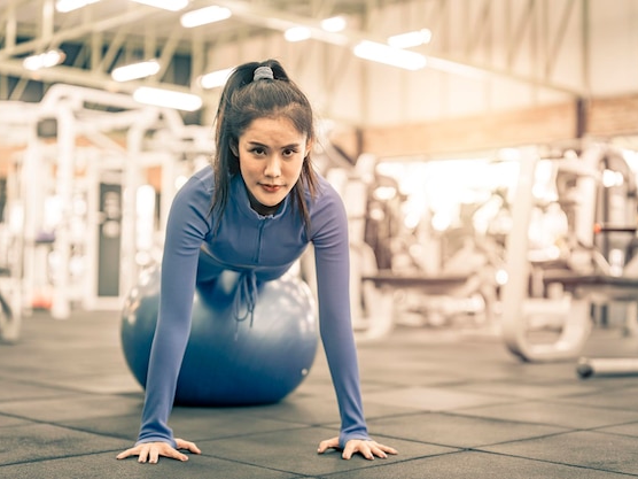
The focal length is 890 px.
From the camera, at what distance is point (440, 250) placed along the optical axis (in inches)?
345

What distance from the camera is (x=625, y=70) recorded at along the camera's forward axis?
11.6 m

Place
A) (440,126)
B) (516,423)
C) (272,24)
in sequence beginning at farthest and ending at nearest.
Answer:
(440,126), (272,24), (516,423)

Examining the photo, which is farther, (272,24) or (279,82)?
(272,24)

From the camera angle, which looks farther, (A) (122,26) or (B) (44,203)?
(A) (122,26)

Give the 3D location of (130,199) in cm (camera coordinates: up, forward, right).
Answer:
(44, 972, -205)

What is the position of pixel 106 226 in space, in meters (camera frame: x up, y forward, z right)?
(0.16, 11.41, -2.72)

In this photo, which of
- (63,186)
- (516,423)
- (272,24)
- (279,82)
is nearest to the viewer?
(279,82)

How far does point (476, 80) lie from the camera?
13.4 metres

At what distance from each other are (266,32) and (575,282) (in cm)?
1211

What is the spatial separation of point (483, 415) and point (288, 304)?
75 centimetres

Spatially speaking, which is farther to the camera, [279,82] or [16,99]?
[16,99]

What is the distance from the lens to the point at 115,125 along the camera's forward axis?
31.6ft

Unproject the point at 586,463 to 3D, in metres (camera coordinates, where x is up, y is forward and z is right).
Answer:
(-0.53, 2.13, 0.64)

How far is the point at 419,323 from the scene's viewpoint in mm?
7795

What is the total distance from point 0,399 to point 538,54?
10739 mm

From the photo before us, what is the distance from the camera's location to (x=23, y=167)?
31.9ft

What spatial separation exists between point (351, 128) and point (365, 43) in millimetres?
4582

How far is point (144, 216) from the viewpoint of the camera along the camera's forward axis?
42.6 ft

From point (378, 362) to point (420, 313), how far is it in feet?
10.5

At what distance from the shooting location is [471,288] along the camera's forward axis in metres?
6.85

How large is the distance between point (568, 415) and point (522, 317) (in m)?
1.80

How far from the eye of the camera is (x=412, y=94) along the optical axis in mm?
14145
